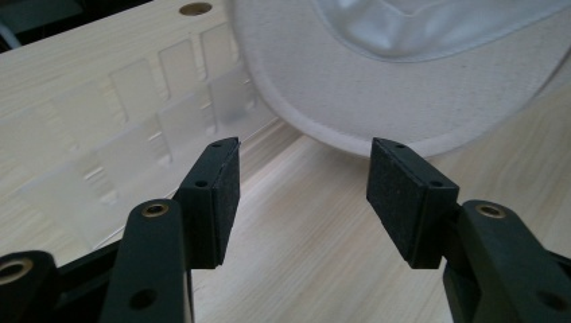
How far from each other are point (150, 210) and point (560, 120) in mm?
335

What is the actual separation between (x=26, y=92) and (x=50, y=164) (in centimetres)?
17.0

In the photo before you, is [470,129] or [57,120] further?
[57,120]

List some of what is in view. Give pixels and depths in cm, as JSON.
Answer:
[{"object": "strip", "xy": [136, 128], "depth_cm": 16.7}]

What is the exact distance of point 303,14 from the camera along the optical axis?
7.25 inches

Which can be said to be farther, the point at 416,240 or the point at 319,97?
the point at 319,97

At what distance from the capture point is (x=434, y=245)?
79mm

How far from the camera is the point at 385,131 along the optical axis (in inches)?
7.22

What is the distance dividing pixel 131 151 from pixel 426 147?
176mm

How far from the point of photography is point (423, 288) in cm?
17.0

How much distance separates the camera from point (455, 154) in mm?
235

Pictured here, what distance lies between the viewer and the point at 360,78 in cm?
19.1

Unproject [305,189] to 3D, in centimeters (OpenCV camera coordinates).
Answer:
(1.4, 2.0, 21.9)

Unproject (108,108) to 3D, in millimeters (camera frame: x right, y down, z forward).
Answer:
(-130, -39, 212)

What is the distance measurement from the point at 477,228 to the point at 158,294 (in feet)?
0.21

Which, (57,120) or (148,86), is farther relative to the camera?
(148,86)

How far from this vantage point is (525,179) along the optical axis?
0.22m

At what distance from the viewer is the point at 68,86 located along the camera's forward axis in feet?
1.02
